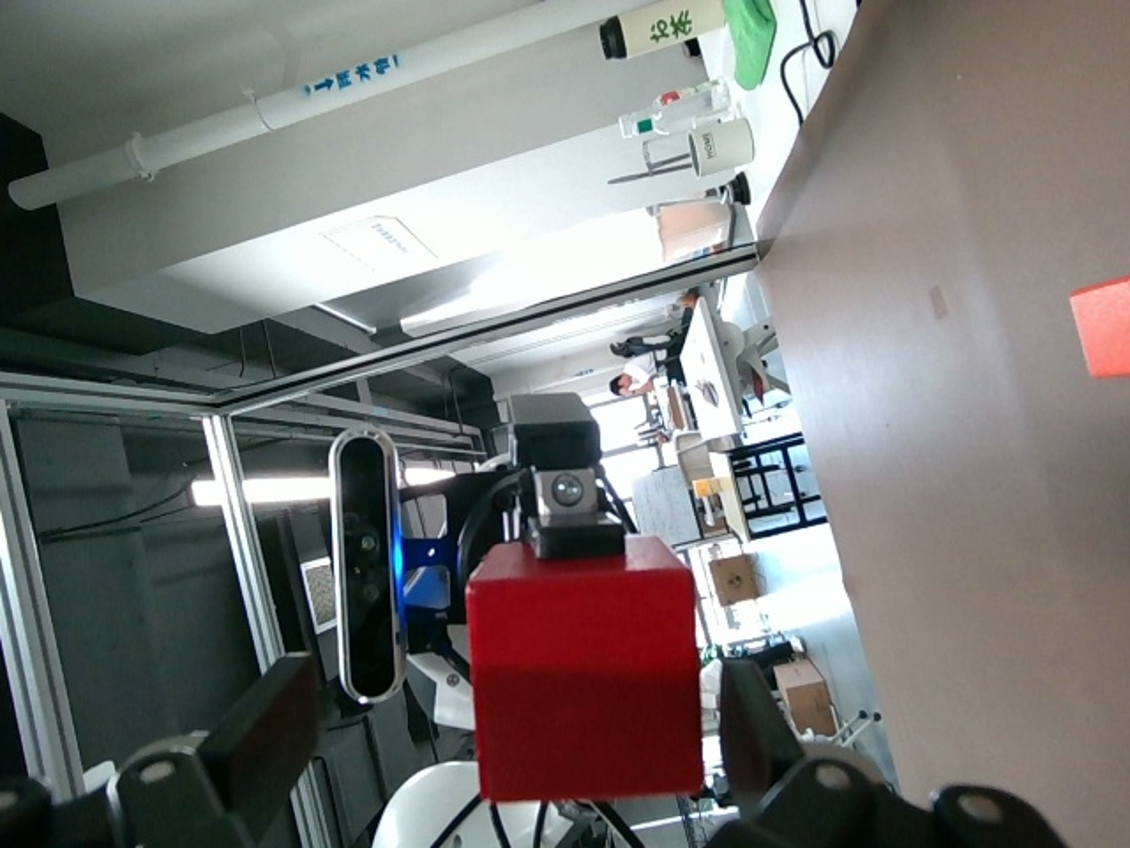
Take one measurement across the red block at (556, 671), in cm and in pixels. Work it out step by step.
Physical span: about 3.9 cm
Edge pixels: (474, 676), (698, 664)
Span in pixels = sqrt((698 - 474)^2 + (676 - 664)^2) = 224 px
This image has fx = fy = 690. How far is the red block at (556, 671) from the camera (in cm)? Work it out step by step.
Depth = focal length * physical span / span in pixels = 690 * 3.9 / 224 = 12.0 cm
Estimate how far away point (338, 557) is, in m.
0.28
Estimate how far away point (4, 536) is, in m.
0.90
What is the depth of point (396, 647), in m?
0.28
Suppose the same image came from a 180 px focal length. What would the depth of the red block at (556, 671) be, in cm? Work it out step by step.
Depth = focal length * physical span / span in pixels = 180 * 3.9 / 224 = 3.1 cm
